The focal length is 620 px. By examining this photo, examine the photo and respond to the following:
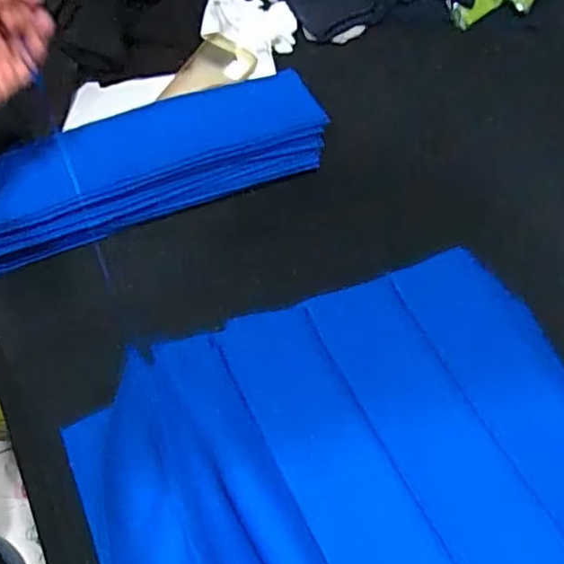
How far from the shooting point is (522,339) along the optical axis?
64.7cm

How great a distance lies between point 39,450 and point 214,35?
883mm

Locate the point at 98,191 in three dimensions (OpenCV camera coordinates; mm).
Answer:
(-199, -98, 649)

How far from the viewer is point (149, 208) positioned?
68.5 cm

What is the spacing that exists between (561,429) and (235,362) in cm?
29.9

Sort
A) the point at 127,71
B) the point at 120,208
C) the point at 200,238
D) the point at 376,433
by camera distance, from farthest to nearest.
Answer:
the point at 200,238, the point at 127,71, the point at 120,208, the point at 376,433

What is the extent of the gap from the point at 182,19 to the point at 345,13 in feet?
0.755

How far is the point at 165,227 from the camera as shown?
3.619 feet

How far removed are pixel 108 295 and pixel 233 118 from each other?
0.548m

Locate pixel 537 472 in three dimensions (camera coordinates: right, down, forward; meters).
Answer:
(0.223, 0.174, 0.615)

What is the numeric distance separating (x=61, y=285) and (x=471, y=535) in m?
0.833

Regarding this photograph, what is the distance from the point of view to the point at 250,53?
2.815 ft

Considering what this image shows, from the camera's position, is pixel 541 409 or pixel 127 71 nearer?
pixel 541 409

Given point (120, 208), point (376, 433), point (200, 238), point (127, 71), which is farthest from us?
point (200, 238)

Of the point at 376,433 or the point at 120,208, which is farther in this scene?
the point at 120,208

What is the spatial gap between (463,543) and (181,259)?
0.713 m

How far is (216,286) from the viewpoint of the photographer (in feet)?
3.814

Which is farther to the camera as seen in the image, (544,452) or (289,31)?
(289,31)

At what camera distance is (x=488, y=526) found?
1.928 ft

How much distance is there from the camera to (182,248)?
112.5 centimetres

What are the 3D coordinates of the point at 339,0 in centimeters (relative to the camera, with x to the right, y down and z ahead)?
(7.1, -38.6, 90.3)

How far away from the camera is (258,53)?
2.842 feet

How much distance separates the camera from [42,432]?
1.226 meters
